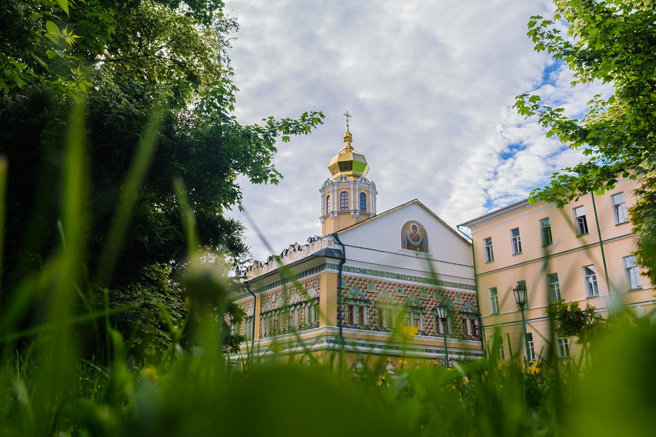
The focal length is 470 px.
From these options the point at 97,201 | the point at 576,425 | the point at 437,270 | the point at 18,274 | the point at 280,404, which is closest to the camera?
the point at 280,404

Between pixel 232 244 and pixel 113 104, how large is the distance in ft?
10.3

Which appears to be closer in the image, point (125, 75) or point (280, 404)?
point (280, 404)

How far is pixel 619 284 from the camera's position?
0.55 meters

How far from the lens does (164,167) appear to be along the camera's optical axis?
8500mm

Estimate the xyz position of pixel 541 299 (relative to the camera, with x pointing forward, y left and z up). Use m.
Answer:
(0.56, -0.25, -0.10)

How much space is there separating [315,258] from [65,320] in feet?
70.0

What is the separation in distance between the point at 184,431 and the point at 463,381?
0.81m

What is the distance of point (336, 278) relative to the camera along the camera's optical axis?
21.6 meters

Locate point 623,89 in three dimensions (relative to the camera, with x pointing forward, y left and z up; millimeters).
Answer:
(9195, -5750, 2510)

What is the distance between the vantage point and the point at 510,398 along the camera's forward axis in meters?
0.60

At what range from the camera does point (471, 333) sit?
78.6ft

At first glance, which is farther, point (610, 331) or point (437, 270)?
point (437, 270)

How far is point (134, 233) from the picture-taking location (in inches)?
276

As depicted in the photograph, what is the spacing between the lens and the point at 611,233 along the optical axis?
19141 millimetres

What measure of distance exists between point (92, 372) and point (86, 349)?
8.85ft

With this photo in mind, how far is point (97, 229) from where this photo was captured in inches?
268

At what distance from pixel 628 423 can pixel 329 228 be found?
103 feet

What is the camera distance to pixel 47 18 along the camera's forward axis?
6891 millimetres

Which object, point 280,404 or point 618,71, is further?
point 618,71

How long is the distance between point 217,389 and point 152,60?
1206 cm

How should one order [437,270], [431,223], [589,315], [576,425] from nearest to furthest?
[576,425], [437,270], [589,315], [431,223]

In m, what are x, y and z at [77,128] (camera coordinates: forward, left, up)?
(0.62, 0.33, 0.12)
